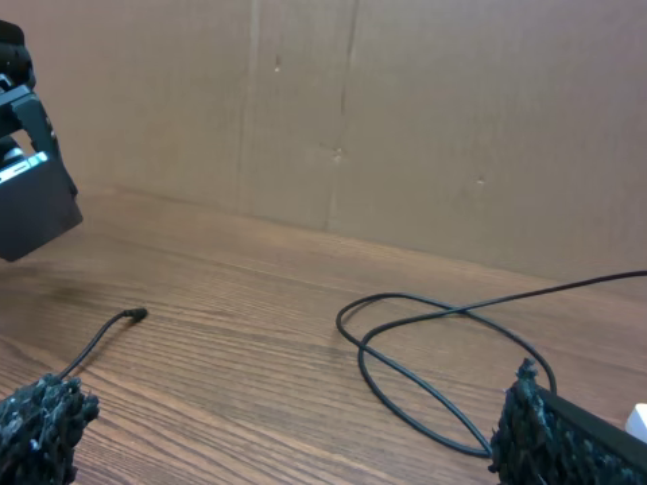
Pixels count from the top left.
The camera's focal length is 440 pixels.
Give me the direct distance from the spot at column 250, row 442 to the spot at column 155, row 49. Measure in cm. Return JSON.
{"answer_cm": 58.1}
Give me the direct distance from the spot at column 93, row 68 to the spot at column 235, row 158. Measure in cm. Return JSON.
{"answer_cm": 28.0}
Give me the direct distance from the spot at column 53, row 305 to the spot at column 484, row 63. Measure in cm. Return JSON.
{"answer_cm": 55.2}
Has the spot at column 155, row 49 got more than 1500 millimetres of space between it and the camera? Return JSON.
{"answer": false}
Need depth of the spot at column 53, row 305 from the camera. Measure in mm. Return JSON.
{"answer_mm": 421}
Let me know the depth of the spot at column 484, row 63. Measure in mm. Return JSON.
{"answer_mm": 535}
